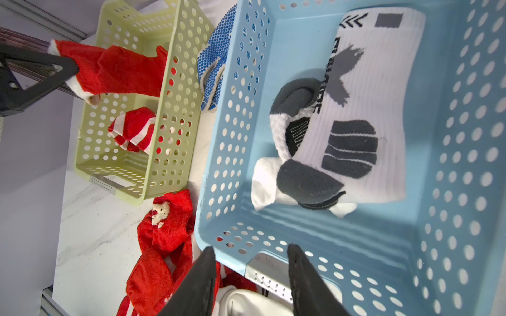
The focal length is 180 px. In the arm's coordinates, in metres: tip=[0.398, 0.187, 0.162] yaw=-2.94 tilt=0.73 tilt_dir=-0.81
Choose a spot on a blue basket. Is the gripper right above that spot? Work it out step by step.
Blue basket: pixel (232, 136)
Spot straight below the gripper: (299, 212)
Error right in the image: about -0.066 m
Error up in the image: about 0.085 m
Image right, in the arm's axes = (cos(yaw), sin(yaw)) = (cos(-2.94), sin(-2.94)) = (-0.980, -0.200)
Image up, in the arm's axes = (-sin(yaw), cos(yaw)) = (0.200, -0.980)
Move = error right * image right + error up * image up = -0.066 * (-0.980, -0.200) + 0.085 * (0.200, -0.980) = (0.082, -0.070) m
New position = tip + move = (0.398, 0.187) + (0.082, -0.070) = (0.480, 0.117) m
Distance to move = sqrt(0.082^2 + (-0.070)^2) = 0.108 m
Lined up (within 0.02 m)? 0.108 >= 0.02, so no
